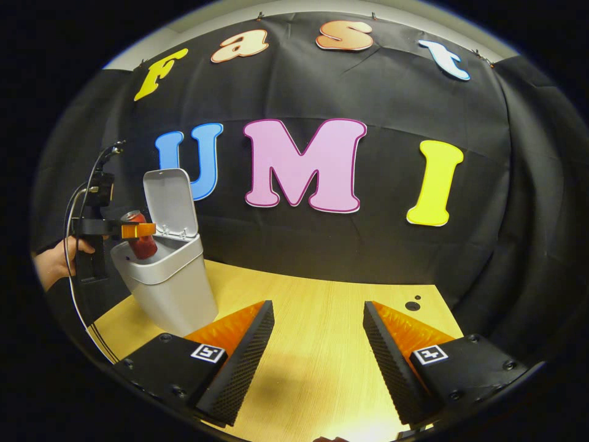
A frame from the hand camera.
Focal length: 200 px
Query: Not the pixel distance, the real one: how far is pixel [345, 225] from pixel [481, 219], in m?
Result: That's roughly 0.507 meters.
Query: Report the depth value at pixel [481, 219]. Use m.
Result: 0.447 meters or so.
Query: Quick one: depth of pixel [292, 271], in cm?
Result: It's 71.8 centimeters away.
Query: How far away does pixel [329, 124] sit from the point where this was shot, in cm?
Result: Approximately 46.8 centimeters.
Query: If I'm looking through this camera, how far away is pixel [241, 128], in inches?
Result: 20.8 inches or so.
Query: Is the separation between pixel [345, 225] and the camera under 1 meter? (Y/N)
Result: Y
